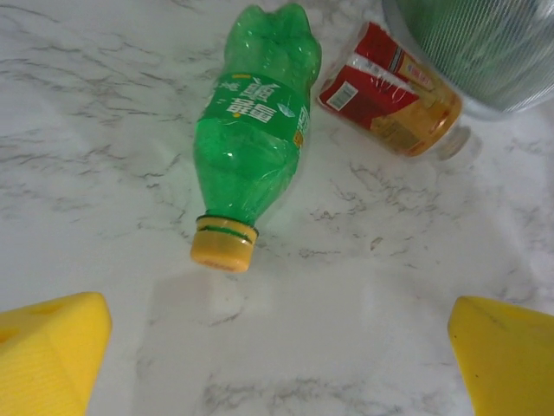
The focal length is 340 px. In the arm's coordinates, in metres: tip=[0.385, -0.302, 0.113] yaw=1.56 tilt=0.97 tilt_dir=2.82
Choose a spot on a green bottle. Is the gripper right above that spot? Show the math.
Green bottle: at (255, 165)
Where the gripper would land: (203, 326)
Offset right in the picture ≈ 0.008 m
Offset up in the picture ≈ 0.074 m
Picture right, in the arm's axes = (cos(yaw), sin(yaw)) = (cos(1.56), sin(1.56)) = (0.011, 1.000)
Picture up, in the arm's axes = (-sin(yaw), cos(yaw)) = (-1.000, 0.011)
Move = offset right · picture right + offset up · picture up = 0.008 · (0.011, 1.000) + 0.074 · (-1.000, 0.011) = (-0.074, 0.009) m
New position = tip + move = (0.385, -0.302) + (-0.074, 0.009) = (0.311, -0.293) m
Distance to move = √((-0.074)² + 0.009²) = 0.075 m
Lined up (within 0.02 m)? 0.075 ≥ 0.02, so no
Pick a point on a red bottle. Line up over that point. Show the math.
Red bottle: at (389, 100)
Where the gripper would land: (203, 326)
Offset right in the picture ≈ 0.103 m
Offset up in the picture ≈ 0.148 m
Picture right, in the arm's axes = (cos(yaw), sin(yaw)) = (cos(1.56), sin(1.56)) = (0.011, 1.000)
Picture up, in the arm's axes = (-sin(yaw), cos(yaw)) = (-1.000, 0.011)
Move = offset right · picture right + offset up · picture up = 0.103 · (0.011, 1.000) + 0.148 · (-1.000, 0.011) = (-0.147, 0.105) m
New position = tip + move = (0.385, -0.302) + (-0.147, 0.105) = (0.238, -0.197) m
Distance to move = √((-0.147)² + 0.105²) = 0.181 m
Lined up already (within 0.02 m)? 0.181 ≥ 0.02, so no
